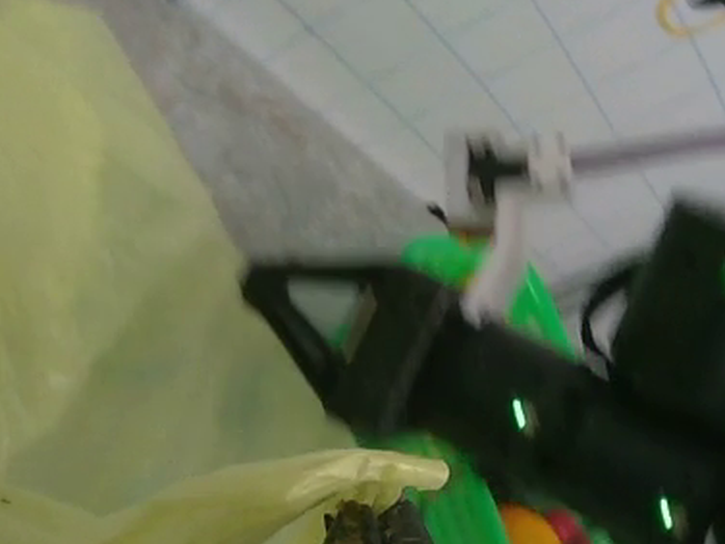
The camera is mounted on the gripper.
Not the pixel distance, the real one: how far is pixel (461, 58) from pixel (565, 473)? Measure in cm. 46.7 cm
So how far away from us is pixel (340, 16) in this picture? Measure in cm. 60.7 cm
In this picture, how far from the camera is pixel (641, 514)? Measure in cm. 25.2 cm
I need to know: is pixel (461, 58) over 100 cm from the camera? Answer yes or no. no
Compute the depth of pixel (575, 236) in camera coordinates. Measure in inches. 35.0 in
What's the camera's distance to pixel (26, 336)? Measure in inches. 13.0 in
